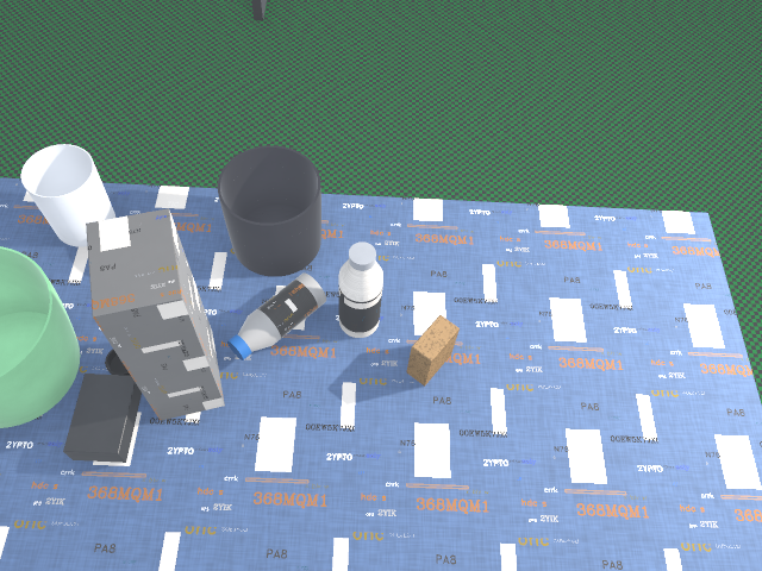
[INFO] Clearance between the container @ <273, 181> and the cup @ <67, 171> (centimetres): 16
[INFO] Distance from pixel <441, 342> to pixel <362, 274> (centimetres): 12
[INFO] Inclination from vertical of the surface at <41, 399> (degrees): 7
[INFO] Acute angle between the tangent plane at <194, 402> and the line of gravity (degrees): 0
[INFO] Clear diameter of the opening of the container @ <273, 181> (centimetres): 12
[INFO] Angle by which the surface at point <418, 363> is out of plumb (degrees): 0
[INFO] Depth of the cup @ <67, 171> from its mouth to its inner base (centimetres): 11
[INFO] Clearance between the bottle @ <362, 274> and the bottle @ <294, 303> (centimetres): 2
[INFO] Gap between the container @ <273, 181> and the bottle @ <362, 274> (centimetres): 8
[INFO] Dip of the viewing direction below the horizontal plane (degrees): 59
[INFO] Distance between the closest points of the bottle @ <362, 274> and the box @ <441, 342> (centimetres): 7
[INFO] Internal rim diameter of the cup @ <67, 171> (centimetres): 8
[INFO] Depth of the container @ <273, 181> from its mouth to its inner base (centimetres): 11
